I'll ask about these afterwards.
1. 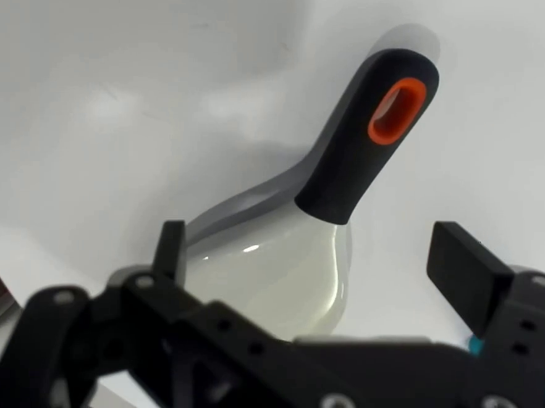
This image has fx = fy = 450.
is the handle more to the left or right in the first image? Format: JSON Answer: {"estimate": "right"}
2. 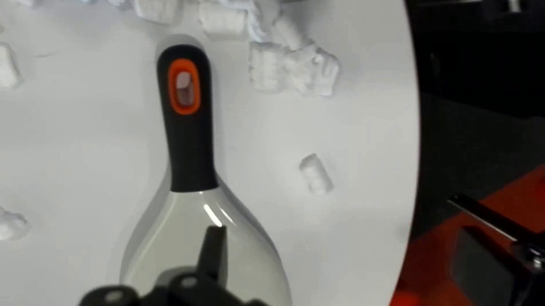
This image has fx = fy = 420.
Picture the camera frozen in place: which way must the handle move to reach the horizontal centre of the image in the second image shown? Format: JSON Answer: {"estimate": "right"}
